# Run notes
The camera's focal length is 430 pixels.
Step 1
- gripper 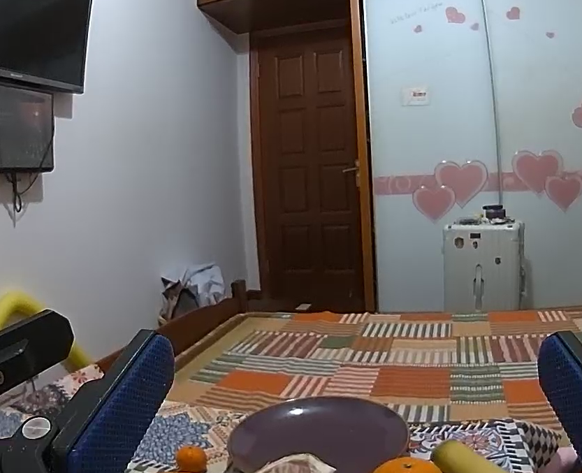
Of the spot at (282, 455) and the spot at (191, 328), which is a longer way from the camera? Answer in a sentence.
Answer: In terms of distance to the camera, between the spot at (282, 455) and the spot at (191, 328) the larger belongs to the spot at (191, 328).
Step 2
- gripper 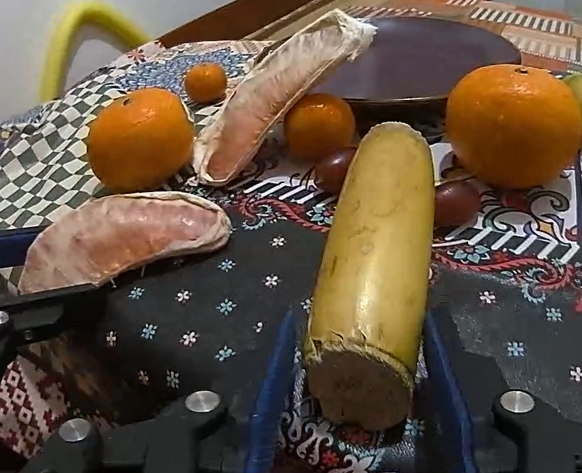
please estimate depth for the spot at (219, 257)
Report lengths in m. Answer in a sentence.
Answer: In this image, the depth of the spot at (219, 257) is roughly 0.18 meters.
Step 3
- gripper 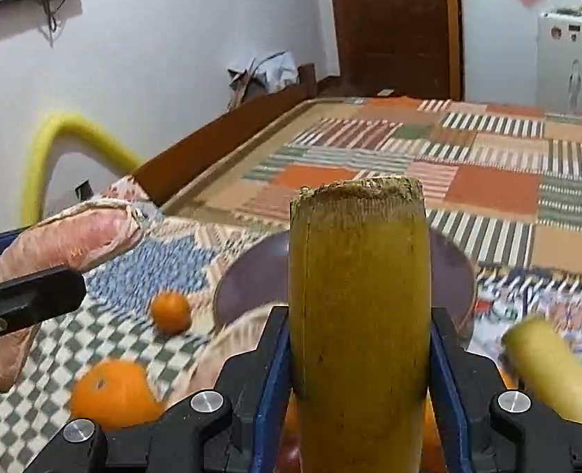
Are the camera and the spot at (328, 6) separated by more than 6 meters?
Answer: No
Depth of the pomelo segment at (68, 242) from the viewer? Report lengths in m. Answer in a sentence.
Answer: The distance between the lens and the pomelo segment at (68, 242) is 0.16 meters.
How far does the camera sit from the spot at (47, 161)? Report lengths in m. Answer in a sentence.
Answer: The spot at (47, 161) lies at roughly 1.26 meters from the camera.
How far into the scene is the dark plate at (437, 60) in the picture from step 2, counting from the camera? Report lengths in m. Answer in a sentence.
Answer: From where the picture was taken, the dark plate at (437, 60) in the picture from step 2 is about 0.29 meters away.
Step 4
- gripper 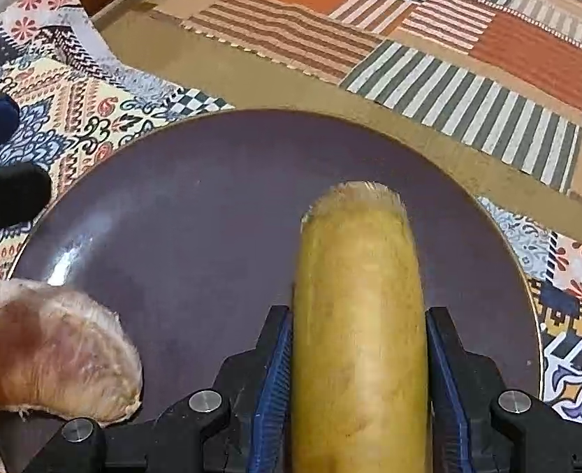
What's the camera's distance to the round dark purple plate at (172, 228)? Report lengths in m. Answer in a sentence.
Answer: The round dark purple plate at (172, 228) appears at a camera distance of 0.17 meters.
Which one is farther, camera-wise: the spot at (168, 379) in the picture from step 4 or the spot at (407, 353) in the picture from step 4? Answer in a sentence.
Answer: Comparing how far the spot at (168, 379) in the picture from step 4 and the spot at (407, 353) in the picture from step 4 are from the camera, the farther is the spot at (168, 379) in the picture from step 4.
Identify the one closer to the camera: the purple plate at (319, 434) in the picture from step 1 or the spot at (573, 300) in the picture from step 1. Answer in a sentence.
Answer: Of the purple plate at (319, 434) in the picture from step 1 and the spot at (573, 300) in the picture from step 1, the shallower in depth is the purple plate at (319, 434) in the picture from step 1.
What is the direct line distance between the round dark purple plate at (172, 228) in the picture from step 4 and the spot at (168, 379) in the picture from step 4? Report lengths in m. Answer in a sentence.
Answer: As the crow flies, the round dark purple plate at (172, 228) in the picture from step 4 to the spot at (168, 379) in the picture from step 4 is 0.06 meters.
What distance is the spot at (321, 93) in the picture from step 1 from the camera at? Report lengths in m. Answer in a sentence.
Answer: The photo places the spot at (321, 93) in the picture from step 1 at a depth of 2.91 meters.
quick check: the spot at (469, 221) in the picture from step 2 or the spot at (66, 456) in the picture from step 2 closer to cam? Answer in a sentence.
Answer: Of the spot at (469, 221) in the picture from step 2 and the spot at (66, 456) in the picture from step 2, the camera is closer to the spot at (66, 456) in the picture from step 2.
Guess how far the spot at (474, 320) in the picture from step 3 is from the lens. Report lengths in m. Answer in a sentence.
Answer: Seen from the camera, the spot at (474, 320) in the picture from step 3 lies at a depth of 0.28 meters.
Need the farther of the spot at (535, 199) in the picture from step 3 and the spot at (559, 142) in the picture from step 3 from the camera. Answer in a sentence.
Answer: Looking at the spot at (535, 199) in the picture from step 3 and the spot at (559, 142) in the picture from step 3, the one further back is the spot at (559, 142) in the picture from step 3.
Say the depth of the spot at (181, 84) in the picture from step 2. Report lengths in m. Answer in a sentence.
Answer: Looking through the camera, the spot at (181, 84) in the picture from step 2 is about 0.37 meters away.
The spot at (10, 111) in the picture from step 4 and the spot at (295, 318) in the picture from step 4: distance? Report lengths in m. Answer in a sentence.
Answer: The distance separating the spot at (10, 111) in the picture from step 4 and the spot at (295, 318) in the picture from step 4 is roughly 0.11 meters.
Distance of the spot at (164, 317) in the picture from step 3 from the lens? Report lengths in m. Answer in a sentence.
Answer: Relative to the camera, the spot at (164, 317) in the picture from step 3 sits at a depth of 0.33 meters.
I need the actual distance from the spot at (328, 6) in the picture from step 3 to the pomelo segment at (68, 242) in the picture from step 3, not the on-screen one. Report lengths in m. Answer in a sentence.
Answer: The direct distance between the spot at (328, 6) in the picture from step 3 and the pomelo segment at (68, 242) in the picture from step 3 works out to 2.92 meters.
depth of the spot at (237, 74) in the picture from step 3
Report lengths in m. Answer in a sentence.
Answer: The z-distance from the camera to the spot at (237, 74) in the picture from step 3 is 2.02 meters.
